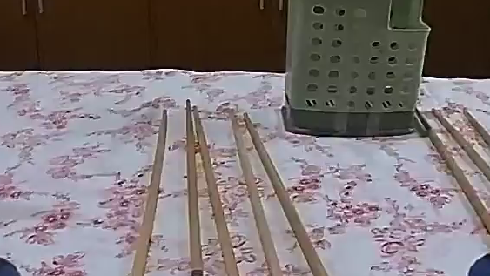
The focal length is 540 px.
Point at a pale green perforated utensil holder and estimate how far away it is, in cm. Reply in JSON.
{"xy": [359, 35], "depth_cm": 47.2}
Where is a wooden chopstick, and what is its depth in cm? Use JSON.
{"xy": [281, 192], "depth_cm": 40.8}
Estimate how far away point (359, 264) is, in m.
0.334
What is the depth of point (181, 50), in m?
1.716
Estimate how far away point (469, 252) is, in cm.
34.3
